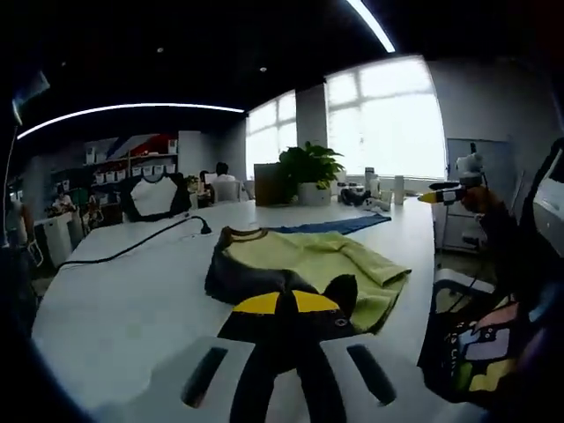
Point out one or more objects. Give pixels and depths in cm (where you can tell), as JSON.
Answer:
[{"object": "smooth white table", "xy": [115, 308]}, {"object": "flat blue template", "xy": [339, 226], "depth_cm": 57.3}, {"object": "soft yellow-green shirt", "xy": [328, 264], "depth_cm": 32.0}]

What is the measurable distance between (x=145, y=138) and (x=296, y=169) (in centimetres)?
508.2

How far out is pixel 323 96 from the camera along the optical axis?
2.595 meters

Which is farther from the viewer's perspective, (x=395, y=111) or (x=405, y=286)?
(x=395, y=111)

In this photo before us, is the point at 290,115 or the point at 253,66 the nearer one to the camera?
the point at 253,66

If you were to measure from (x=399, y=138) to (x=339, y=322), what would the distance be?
100.39 inches

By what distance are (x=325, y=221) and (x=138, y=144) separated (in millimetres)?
5395

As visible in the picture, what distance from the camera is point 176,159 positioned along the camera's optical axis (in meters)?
4.286

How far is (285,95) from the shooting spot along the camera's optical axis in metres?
3.257

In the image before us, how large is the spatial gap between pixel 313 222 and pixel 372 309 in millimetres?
486

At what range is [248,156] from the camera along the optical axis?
435.8 cm

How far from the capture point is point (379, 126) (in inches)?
83.85

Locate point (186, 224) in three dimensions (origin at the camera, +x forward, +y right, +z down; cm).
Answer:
(68.3, -42.2, 6.2)

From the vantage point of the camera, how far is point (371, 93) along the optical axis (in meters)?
2.075

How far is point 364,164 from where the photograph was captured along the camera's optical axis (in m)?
2.408

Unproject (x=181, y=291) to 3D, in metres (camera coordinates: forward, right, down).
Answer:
(0.238, -0.169, 0.130)

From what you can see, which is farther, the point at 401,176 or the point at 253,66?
the point at 253,66

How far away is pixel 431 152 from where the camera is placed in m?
1.680
